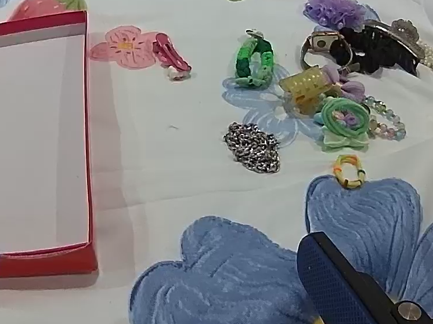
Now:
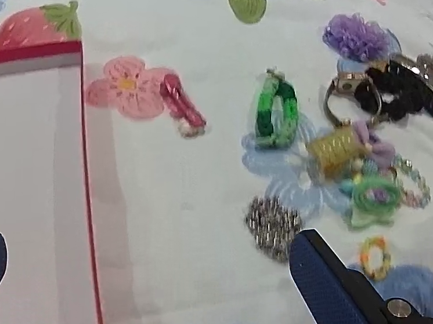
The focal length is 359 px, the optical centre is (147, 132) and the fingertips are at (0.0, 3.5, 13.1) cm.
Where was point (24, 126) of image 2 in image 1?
[35, 77]
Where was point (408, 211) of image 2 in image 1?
[382, 142]
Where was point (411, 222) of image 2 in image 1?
[386, 150]
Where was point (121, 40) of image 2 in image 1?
[121, 14]
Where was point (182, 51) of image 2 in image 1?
[174, 21]
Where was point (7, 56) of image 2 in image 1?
[21, 26]
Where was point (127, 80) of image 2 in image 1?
[125, 42]
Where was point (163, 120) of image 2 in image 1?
[155, 69]
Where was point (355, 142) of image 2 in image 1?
[324, 80]
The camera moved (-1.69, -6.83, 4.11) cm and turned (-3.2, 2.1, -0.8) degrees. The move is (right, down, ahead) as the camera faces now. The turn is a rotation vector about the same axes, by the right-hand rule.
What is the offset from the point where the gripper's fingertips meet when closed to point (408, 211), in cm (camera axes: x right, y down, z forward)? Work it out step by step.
In image 1: (382, 142)
Lens distortion: too large to triangulate
Depth by eye ≈ 22.9 cm
Right of the camera ≈ 21.1 cm
Down from the camera ≈ 6.4 cm
Offset = (right, down, depth) - fingertips = (21.1, 6.4, 22.9) - (0.0, 3.5, 13.1) = (21.1, 2.9, 9.8) cm
Between the fingers? no
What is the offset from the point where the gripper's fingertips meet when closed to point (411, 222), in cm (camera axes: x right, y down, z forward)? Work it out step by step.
In image 1: (386, 150)
Lens distortion: too large to triangulate
Depth by eye ≈ 22.2 cm
Right of the camera ≈ 21.0 cm
Down from the camera ≈ 7.1 cm
Offset = (right, down, depth) - fingertips = (21.0, 7.1, 22.2) - (0.0, 3.5, 13.1) = (21.0, 3.6, 9.1) cm
Between the fingers? no
